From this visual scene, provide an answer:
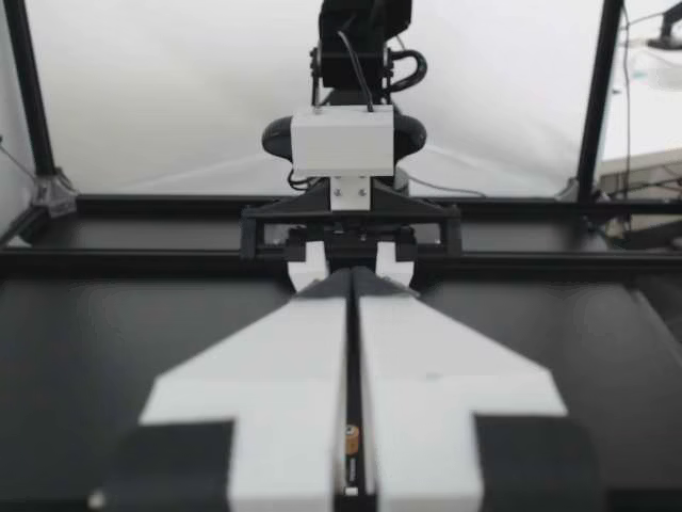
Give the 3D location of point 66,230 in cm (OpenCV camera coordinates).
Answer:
(-37.7, -2.7, 86.7)

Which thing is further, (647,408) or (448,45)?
(448,45)

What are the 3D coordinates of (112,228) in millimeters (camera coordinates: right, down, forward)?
(-320, -30, 872)

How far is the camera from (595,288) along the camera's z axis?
2.409 ft

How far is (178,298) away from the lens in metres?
0.720

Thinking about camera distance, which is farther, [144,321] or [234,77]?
[234,77]

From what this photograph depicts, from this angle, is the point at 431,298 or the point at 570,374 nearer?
the point at 570,374

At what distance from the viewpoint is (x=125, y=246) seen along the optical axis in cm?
82.9

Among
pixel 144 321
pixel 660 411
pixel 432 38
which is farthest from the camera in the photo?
pixel 432 38

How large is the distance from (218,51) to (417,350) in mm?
868

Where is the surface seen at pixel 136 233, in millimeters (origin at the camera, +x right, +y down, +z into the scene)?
(-284, -24, 859)

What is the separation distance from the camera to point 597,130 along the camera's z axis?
2.991 feet

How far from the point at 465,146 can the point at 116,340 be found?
20.85 inches

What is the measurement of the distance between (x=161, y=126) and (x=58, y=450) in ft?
1.684

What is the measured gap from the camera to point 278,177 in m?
0.962

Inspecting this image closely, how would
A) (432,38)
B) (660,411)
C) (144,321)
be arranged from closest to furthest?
1. (660,411)
2. (144,321)
3. (432,38)

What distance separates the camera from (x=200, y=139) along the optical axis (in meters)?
0.934

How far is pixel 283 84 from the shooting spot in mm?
902

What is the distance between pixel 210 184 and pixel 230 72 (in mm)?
163

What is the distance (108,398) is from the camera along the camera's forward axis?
581 mm

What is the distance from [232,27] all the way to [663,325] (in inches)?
24.30

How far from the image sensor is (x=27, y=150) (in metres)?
0.898

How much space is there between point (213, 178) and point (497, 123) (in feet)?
1.316
